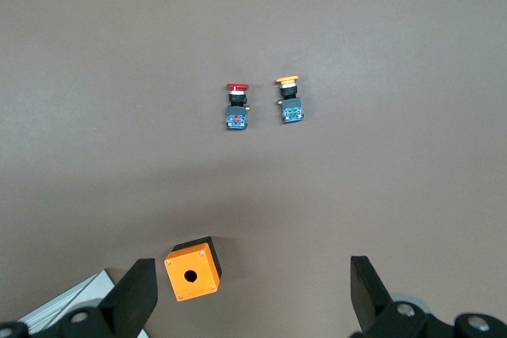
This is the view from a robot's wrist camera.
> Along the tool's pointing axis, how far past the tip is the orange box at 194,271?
37.7 centimeters.
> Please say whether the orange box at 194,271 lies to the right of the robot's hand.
No.
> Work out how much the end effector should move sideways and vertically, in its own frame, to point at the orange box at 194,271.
Left: 12.4 centimeters, down: 20.4 centimeters.
